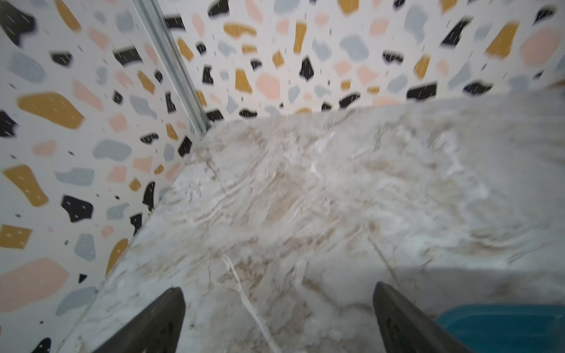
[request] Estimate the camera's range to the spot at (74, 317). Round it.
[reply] The camera is separated from the spot at (74, 317) by 11 in.
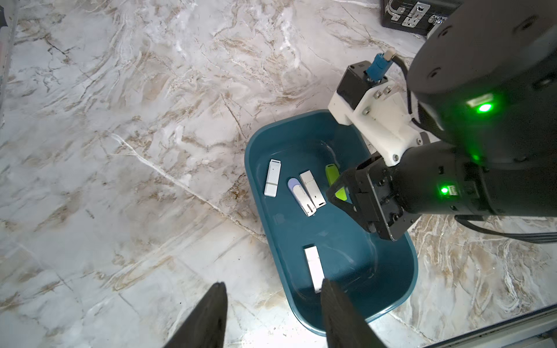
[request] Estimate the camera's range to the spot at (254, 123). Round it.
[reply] The camera is separated from the spot at (254, 123) by 13 in.
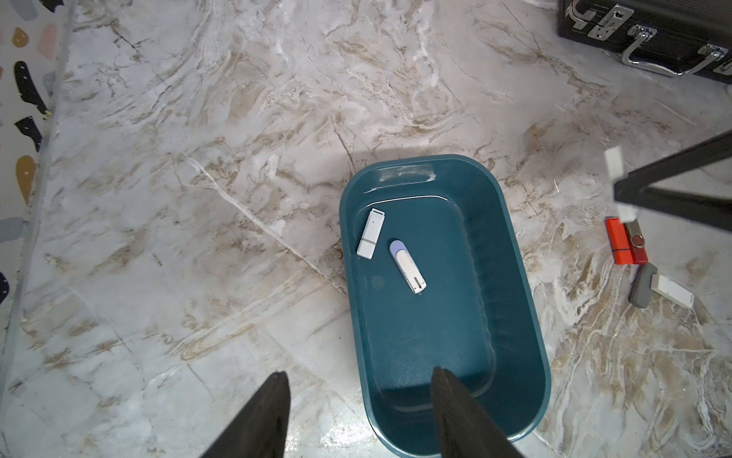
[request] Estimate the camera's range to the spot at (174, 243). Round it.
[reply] The camera is separated from the spot at (174, 243) by 11 in.
